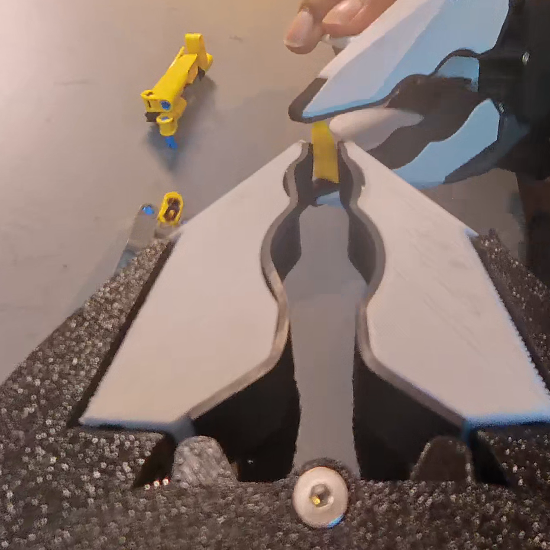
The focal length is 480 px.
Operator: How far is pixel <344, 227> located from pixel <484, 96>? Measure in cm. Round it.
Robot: 11cm
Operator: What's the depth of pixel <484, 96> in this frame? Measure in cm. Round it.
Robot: 17cm
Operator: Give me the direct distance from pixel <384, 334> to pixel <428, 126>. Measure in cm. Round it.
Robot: 13cm
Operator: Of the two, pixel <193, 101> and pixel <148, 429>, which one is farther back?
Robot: pixel <193, 101>
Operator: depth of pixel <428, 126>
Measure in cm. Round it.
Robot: 17cm
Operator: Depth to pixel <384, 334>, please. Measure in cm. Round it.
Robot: 8cm
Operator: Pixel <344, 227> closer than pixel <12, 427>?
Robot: no
